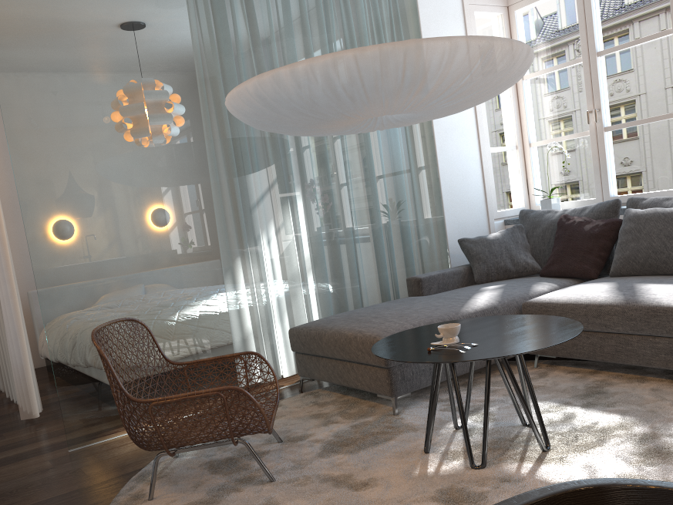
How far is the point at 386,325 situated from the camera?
356cm

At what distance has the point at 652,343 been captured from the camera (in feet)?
10.5

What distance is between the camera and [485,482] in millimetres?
2403

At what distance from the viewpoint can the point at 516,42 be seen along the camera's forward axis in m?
2.86

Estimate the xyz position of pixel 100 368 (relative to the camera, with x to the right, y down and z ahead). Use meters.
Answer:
(-1.29, 0.63, 3.70)

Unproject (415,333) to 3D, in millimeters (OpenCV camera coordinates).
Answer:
(350, 357, 2983)

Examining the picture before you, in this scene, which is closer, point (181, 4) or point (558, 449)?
point (558, 449)

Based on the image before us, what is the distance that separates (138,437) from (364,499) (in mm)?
933

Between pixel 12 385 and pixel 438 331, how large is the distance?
11.0 ft

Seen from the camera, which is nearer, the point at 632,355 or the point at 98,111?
the point at 632,355

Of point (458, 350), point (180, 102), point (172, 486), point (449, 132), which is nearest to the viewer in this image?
point (458, 350)

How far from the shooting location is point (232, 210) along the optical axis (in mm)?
4172

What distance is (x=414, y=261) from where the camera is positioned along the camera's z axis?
4.94m

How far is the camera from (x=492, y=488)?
2345mm

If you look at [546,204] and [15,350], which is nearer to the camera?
[15,350]

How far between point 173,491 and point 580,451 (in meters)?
1.64

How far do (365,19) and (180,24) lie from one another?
1352 millimetres

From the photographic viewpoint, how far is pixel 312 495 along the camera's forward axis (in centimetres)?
252

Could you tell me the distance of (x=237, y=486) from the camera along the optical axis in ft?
8.95

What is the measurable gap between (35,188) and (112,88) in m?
0.70

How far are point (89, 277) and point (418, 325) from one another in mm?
1779

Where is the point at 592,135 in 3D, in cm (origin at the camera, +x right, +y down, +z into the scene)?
(188, -86, 505)

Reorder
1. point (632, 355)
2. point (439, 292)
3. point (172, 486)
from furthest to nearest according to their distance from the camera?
1. point (439, 292)
2. point (632, 355)
3. point (172, 486)
